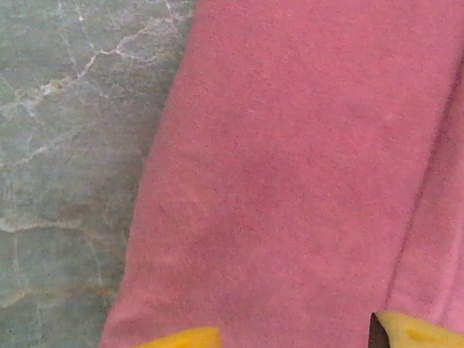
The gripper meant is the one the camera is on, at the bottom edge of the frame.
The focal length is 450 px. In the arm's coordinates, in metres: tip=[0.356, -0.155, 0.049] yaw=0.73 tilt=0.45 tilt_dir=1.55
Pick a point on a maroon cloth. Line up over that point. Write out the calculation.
Maroon cloth: pixel (413, 79)
Spot straight below the gripper: (255, 274)
Offset right in the picture ≈ 0.049 m
Offset up in the picture ≈ 0.055 m
Picture right, in the arm's axes = (cos(yaw), sin(yaw)) = (cos(0.73), sin(0.73)) = (0.745, 0.667)
Picture up, in the arm's axes = (-sin(yaw), cos(yaw)) = (-0.667, 0.745)
Move = offset right × picture right + offset up × picture up = 0.049 × (0.745, 0.667) + 0.055 × (-0.667, 0.745) = (0.000, 0.074) m
Goal = tip + move = (0.356, -0.155) + (0.000, 0.074) = (0.356, -0.081) m
Distance to move = √(0.000² + 0.074²) = 0.074 m
Lined up before moving (within 0.02 m)? 0.074 ≥ 0.02, so no
